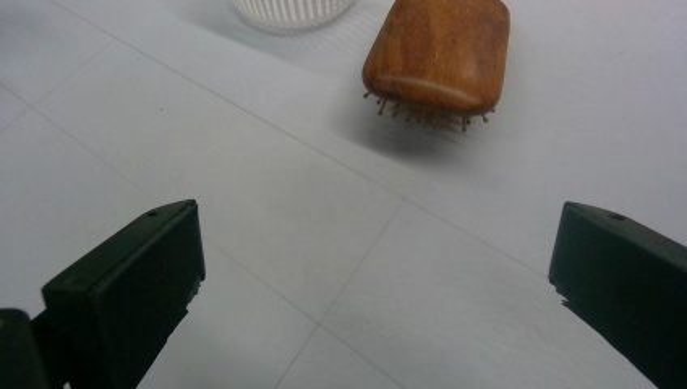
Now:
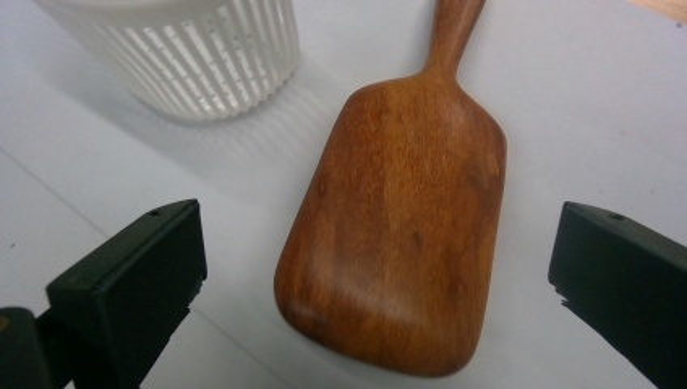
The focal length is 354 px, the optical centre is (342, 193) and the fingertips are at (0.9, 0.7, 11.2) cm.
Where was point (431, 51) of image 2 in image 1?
out of view
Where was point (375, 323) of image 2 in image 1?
[432, 74]
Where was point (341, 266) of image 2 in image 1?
[407, 54]
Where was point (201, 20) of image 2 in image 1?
out of view
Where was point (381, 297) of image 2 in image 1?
[434, 64]
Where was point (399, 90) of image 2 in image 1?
out of view
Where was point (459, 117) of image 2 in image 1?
out of view
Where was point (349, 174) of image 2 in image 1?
[406, 19]
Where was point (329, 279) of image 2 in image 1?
[400, 60]
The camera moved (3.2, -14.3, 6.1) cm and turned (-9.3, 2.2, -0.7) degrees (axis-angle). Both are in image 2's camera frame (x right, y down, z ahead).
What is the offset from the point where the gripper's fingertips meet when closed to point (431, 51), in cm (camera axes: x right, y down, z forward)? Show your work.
Match in image 1: out of view, so can't triangulate
Depth by eye ≈ 19.2 cm
Right of the camera = (x - centre x) * depth / focal length = (431 - 342) * 19.2 / 354 = 4.8 cm
Down from the camera = (y - centre y) * depth / focal length = (51 - 193) * 19.2 / 354 = -7.7 cm
Offset = (right, down, depth) - fingertips = (4.8, -7.7, 19.2) - (0.9, 0.7, 11.2) = (3.9, -8.4, 8.0) cm
Between the fingers? no
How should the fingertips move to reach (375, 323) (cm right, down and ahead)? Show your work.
Match in image 1: (432, 74)
Lens distortion: small
Without the rotation = (432, 74) rotated by (9.3, -2.2, 0.7) degrees = (425, 8)
Parallax in y = 8 - 323 = -315 px
Pixels from centre = 8 - 193 = -185 px
Depth = (focal length * move down - pixels from centre * move ahead) / parallax = (354 * (-14.3) - (-185) * 6.1) / (-315) = (-5062.2 - (-1128.5)) / (-315) = -3933.7 / (-315) = 12.5 cm
Right of the camera = (x - centre x) * depth / focal length = (375 - 342) * 12.5 / 354 = 1.2 cm
Down from the camera = (y - centre y) * depth / focal length = (323 - 193) * 12.5 / 354 = 4.6 cm
Offset = (right, down, depth) - fingertips = (1.2, 4.6, 12.5) - (0.9, 0.7, 11.2) = (0.3, 3.9, 1.3) cm
Between the fingers? no
